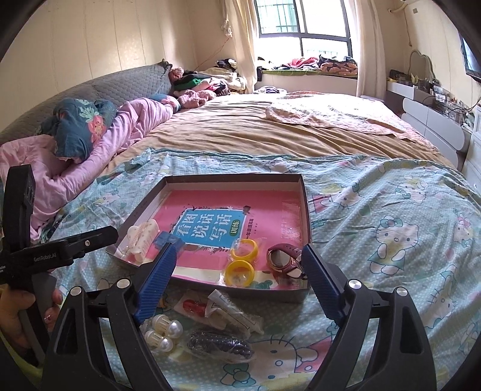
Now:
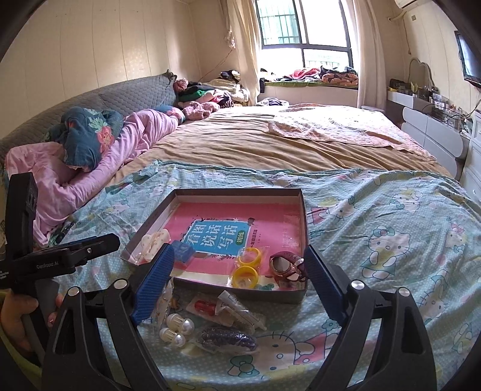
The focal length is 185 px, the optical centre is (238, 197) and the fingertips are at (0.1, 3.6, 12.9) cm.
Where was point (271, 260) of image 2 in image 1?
[268, 254]
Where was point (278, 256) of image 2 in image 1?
[276, 249]
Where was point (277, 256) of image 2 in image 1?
[275, 249]
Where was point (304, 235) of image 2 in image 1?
[306, 224]
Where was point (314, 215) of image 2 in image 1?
[316, 203]
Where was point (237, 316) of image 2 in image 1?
[230, 319]
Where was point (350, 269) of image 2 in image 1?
[357, 264]
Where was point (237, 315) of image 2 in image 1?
[230, 318]
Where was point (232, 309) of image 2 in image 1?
[224, 311]
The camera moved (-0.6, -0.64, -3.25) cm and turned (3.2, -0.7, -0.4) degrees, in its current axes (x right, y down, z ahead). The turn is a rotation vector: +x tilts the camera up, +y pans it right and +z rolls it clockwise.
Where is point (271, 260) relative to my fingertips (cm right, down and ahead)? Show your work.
Match in image 1: (268, 254)
Lens distortion: small
Without the rotation = (268, 254) rotated by (-3.2, 0.7, 0.4) degrees = (270, 266)
Disparity in y = 266 − 260 = 6 px, too small to triangulate
Depth ≈ 26.2 cm
Right of the camera ≈ 4.8 cm
Down from the camera ≈ 9.4 cm
Offset = (right, down, depth) − fingertips = (4.8, 9.4, 26.2) − (0.1, 3.6, 12.9) = (4.7, 5.8, 13.3) cm
Between the fingers? no
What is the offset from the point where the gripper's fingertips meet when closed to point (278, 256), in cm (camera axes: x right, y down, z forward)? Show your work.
Match in image 1: (276, 249)
Lens distortion: small
Without the rotation = (276, 249) rotated by (-3.2, 0.7, 0.4) degrees = (279, 261)
Disparity in y = 261 − 256 = 5 px, too small to triangulate
Depth ≈ 25.8 cm
Right of the camera ≈ 5.8 cm
Down from the camera ≈ 8.6 cm
Offset = (right, down, depth) − fingertips = (5.8, 8.6, 25.8) − (0.1, 3.6, 12.9) = (5.7, 5.0, 12.9) cm
Between the fingers? no
